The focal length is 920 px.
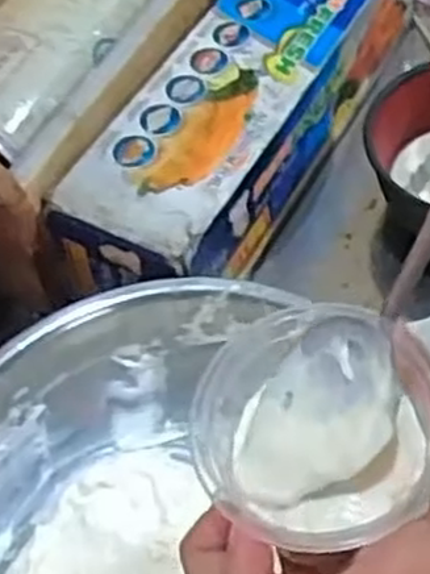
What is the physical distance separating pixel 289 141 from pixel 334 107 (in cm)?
8.9

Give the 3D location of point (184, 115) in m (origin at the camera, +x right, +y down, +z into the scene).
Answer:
(-0.019, -0.105, 0.562)

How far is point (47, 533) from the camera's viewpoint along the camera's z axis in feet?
1.600

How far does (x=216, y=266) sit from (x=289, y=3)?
0.198 meters

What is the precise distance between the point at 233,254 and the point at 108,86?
131 millimetres

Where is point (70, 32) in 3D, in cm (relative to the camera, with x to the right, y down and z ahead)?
(-9.3, -16.3, 58.8)

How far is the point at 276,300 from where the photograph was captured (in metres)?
0.494

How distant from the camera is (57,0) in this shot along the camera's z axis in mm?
593

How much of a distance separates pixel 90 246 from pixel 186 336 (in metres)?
0.076

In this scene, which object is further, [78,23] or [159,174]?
[78,23]

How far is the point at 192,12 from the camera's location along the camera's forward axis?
2.031 feet

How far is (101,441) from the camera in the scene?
543mm

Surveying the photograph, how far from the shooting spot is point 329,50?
0.582 meters

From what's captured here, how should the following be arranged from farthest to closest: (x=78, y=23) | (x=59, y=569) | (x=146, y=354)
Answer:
(x=78, y=23) > (x=146, y=354) > (x=59, y=569)

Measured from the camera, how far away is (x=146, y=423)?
54.6 cm

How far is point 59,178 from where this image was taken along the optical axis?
1.778ft

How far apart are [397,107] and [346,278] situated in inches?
4.85

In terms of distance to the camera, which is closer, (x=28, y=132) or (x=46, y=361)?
(x=46, y=361)

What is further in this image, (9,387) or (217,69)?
(217,69)

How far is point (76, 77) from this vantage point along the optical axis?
58.3cm

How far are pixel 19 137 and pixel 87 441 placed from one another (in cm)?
18.2

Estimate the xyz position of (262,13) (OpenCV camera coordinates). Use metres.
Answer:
(0.031, -0.184, 0.607)

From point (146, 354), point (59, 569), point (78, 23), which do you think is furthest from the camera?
point (78, 23)
